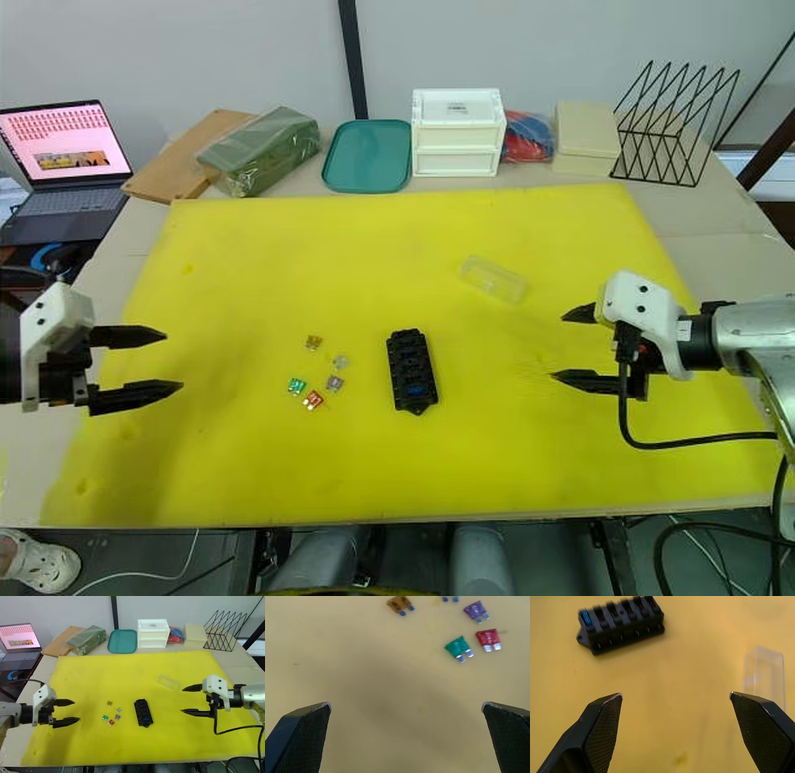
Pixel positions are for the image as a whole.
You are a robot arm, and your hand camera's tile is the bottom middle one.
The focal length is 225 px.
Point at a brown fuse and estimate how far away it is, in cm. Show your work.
Position in the image: (399, 603)
Edges: (395, 596), (405, 614)
Apparent span = √((405 − 395)² + (614 − 596)²) = 21 px
Real span ≈ 1.8 cm
Depth = focal length × real span ÷ apparent span = 225 × 1.8 ÷ 21 = 19.3 cm
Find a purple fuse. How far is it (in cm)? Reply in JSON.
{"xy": [476, 611], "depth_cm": 20.0}
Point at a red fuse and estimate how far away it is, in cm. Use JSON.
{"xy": [488, 638], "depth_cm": 18.8}
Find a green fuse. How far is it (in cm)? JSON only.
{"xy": [459, 648], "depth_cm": 18.1}
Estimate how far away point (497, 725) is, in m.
0.09
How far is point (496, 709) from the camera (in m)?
0.09
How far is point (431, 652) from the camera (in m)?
0.18
